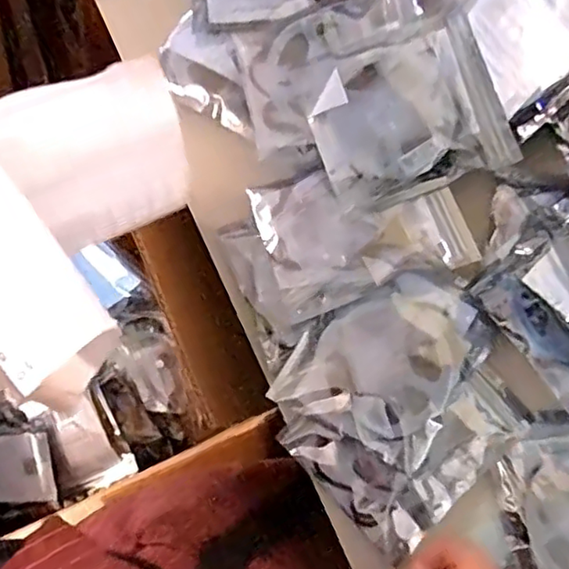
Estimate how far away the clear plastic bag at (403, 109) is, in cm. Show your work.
Opposite edges: (318, 150), (492, 81)
Physical size: about 14.5 cm
Apparent size = sqrt((492 - 318)^2 + (150 - 81)^2) = 187 px
Focal length: about 600 px
Distance from the camera = focal length * physical size / apparent size = 600 * 14.5 / 187 = 46.5 cm
